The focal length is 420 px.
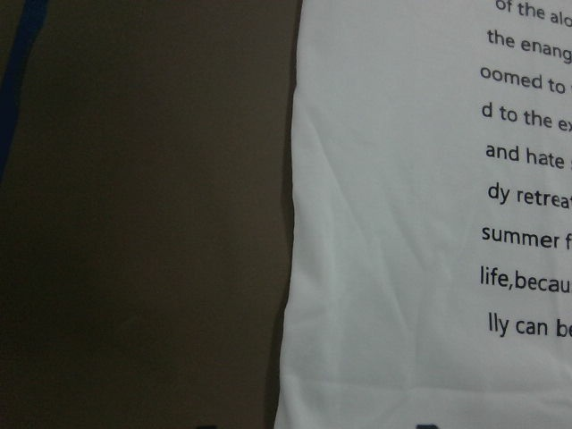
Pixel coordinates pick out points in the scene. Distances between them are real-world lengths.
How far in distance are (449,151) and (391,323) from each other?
0.097 metres

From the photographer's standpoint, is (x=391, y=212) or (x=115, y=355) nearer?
(x=115, y=355)

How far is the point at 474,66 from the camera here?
0.769 feet

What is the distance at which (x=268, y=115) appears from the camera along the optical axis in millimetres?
208

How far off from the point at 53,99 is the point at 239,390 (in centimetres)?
15.6

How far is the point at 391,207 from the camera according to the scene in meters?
0.213

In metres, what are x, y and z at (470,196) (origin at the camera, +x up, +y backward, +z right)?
(0.011, -0.222, 0.098)

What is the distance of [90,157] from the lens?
0.189m

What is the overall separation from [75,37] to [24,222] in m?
0.090

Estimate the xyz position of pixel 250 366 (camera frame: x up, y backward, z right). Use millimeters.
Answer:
(-68, -188, -16)

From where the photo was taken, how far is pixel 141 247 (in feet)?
0.613

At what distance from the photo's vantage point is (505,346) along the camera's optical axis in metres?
0.213

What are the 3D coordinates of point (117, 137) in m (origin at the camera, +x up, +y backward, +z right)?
(0.037, -0.192, -0.078)

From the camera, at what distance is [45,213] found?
0.595 ft

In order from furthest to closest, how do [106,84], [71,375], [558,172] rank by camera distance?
[558,172] > [106,84] > [71,375]

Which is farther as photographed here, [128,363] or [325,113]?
[325,113]

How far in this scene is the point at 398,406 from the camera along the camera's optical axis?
0.198m

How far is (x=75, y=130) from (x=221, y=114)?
6.7cm

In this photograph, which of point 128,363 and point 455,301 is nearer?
point 128,363

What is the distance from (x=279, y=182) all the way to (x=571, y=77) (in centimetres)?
19.1

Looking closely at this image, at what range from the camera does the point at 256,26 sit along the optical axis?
0.703ft

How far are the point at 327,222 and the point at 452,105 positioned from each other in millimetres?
98

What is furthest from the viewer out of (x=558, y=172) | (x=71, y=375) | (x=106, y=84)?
(x=558, y=172)
